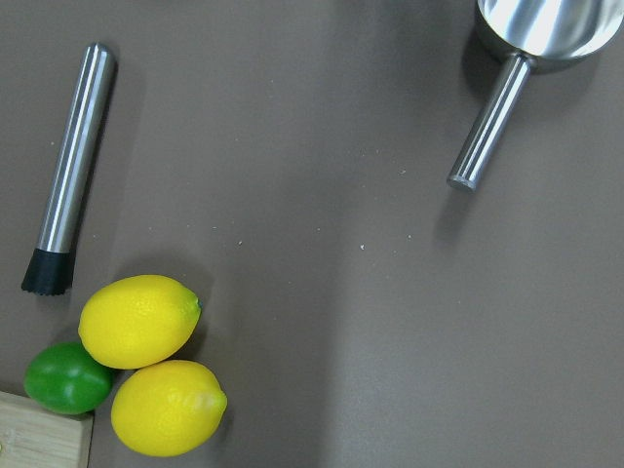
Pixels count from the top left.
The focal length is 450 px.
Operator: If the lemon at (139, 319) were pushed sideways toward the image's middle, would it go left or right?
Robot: right
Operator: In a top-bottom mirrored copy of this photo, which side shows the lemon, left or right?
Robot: left
